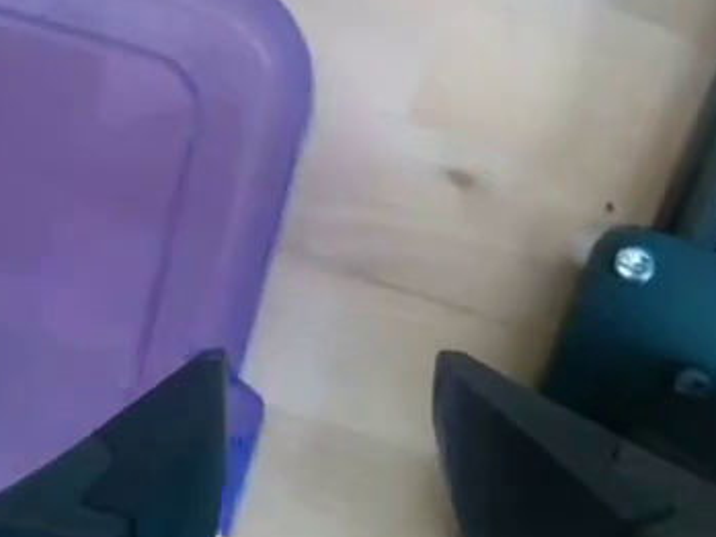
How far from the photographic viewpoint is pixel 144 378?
194mm

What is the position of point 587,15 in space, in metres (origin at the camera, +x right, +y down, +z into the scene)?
(0.062, -0.070, 0.193)

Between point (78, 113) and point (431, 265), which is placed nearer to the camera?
point (78, 113)

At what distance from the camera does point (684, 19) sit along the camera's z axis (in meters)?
0.20

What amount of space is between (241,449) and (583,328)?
0.340 ft

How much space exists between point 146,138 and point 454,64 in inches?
3.47

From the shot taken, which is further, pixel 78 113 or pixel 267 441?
pixel 267 441

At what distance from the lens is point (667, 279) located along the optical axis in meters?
0.18

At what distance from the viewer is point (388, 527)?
0.21 meters

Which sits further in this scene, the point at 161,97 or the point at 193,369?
the point at 161,97

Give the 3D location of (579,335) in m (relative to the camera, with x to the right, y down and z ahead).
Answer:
(0.057, 0.018, 0.185)

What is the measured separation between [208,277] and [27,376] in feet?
0.20

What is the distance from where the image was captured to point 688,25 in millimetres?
197

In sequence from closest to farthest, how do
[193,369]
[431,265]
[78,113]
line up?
[193,369] → [78,113] → [431,265]

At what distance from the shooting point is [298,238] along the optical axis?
0.634 ft

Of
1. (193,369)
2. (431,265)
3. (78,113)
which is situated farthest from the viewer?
(431,265)

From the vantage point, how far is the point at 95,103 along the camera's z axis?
17.8 cm

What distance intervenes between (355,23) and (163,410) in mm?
139

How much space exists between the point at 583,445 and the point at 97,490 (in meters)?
0.05

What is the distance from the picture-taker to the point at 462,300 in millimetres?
203

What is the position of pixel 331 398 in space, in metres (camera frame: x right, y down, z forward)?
(-0.009, 0.039, 0.203)

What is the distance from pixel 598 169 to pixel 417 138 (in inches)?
2.09

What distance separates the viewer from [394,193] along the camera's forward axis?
19.5 centimetres
